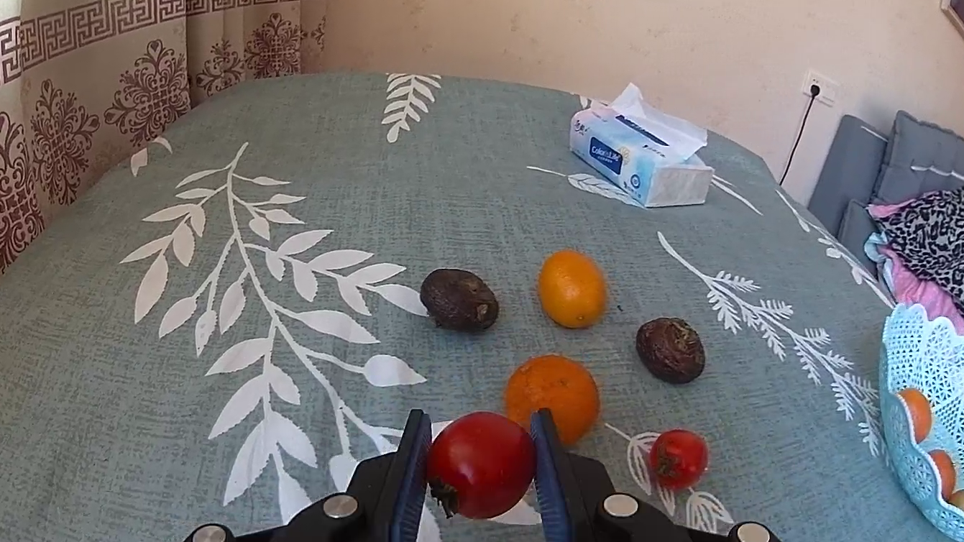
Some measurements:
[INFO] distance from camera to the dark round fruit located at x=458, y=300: 21.2 centimetres
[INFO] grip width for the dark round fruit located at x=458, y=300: 3.7 centimetres
